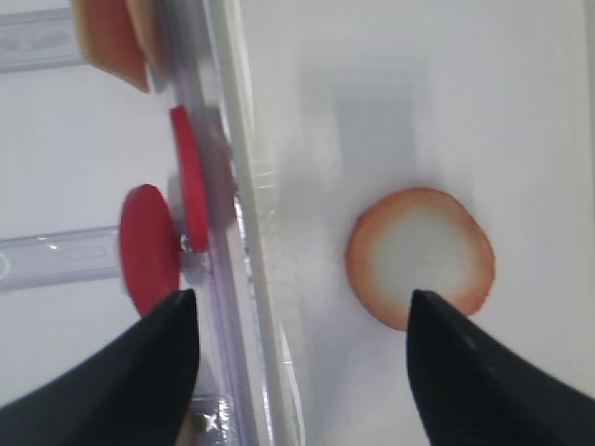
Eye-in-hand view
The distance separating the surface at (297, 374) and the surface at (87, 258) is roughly 162 mm.
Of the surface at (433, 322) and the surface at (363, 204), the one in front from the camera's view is the surface at (433, 322).
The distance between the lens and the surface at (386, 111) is 299 mm.
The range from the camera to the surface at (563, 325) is 318 mm.
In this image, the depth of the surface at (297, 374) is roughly 320 mm.
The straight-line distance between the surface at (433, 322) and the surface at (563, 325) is 276 mm.
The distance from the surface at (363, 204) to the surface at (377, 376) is 122 mm.
